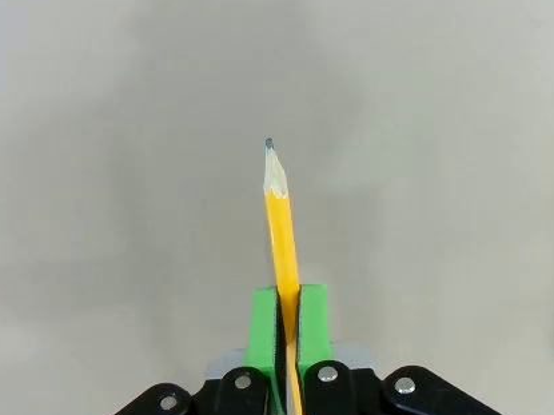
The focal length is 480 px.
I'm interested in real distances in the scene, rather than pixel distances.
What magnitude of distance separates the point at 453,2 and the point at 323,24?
54mm

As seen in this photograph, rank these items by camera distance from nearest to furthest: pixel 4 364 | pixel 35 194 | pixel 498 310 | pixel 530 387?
pixel 35 194 → pixel 4 364 → pixel 498 310 → pixel 530 387

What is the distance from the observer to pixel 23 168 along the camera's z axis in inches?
6.68

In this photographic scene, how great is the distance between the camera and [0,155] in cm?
16.7

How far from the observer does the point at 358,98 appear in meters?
0.178

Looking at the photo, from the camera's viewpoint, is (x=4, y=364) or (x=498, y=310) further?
(x=498, y=310)

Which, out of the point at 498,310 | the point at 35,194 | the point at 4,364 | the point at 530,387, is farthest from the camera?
the point at 530,387

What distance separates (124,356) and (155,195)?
79 mm

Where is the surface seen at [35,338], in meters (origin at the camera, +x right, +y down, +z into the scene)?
(-0.109, 0.060, 0.196)

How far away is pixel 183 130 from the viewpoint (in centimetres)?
17.4

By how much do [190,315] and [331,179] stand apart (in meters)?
0.083

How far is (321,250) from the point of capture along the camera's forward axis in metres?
0.199

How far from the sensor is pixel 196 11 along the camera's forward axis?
15.9 cm

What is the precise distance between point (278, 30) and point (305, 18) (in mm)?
11

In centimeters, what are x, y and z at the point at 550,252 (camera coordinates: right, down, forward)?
(13.9, 2.4, 21.9)

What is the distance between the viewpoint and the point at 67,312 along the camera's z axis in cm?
19.4

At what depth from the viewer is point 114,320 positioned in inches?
7.79

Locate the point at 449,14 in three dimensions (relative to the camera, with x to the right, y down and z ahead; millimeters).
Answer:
(67, -75, 170)

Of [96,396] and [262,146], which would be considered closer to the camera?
[262,146]

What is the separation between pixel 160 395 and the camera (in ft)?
0.344

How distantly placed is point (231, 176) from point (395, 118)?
0.068 meters

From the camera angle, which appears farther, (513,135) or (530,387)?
(530,387)

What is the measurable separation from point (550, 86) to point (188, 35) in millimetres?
155
